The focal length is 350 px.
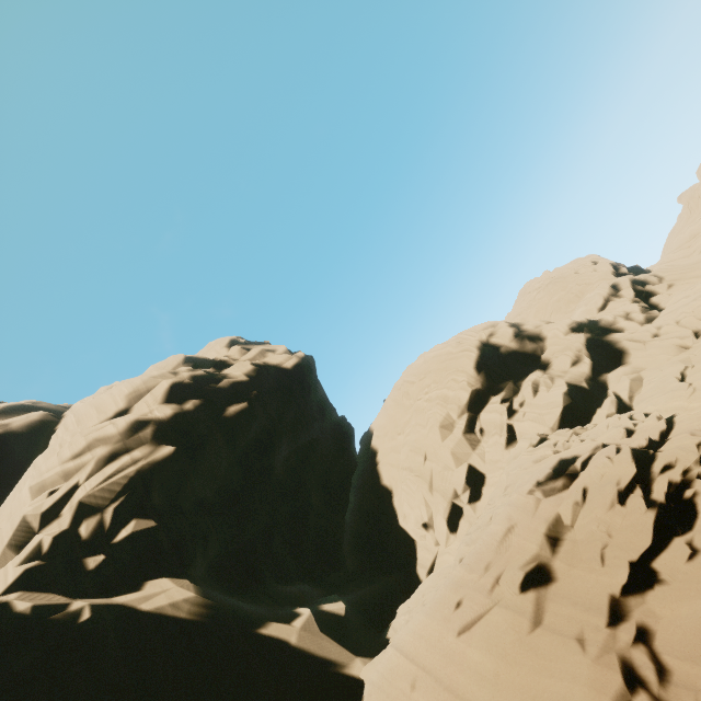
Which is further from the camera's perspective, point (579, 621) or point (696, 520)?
point (696, 520)

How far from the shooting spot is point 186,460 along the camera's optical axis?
22578mm

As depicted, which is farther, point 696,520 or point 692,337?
point 692,337

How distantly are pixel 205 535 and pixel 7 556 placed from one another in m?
8.78

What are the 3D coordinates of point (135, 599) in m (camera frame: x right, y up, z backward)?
(-9.05, -10.48, -14.74)

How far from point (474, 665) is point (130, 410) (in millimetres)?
27562

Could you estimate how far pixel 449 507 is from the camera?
1794 cm

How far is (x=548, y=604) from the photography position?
926 cm

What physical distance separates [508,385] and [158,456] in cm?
2192

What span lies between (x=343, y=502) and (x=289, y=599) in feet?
38.1

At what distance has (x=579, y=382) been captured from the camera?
20.5 metres

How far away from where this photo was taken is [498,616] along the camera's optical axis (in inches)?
365

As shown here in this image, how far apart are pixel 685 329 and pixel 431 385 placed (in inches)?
708

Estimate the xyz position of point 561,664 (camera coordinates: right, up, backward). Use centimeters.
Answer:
(468, -697, -779)

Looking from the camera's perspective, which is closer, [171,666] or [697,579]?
[697,579]

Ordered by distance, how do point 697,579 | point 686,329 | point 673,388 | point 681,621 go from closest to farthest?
point 681,621, point 697,579, point 673,388, point 686,329

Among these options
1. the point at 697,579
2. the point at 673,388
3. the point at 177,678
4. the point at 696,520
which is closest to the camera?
the point at 697,579

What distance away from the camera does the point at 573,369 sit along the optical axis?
2216 centimetres

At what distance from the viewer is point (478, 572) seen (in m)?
10.5

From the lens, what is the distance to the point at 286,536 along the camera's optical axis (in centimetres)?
2352

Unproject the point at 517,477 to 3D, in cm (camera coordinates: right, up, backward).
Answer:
(674, -510, -1413)

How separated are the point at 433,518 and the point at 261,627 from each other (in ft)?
31.0

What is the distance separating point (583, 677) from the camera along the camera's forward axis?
287 inches
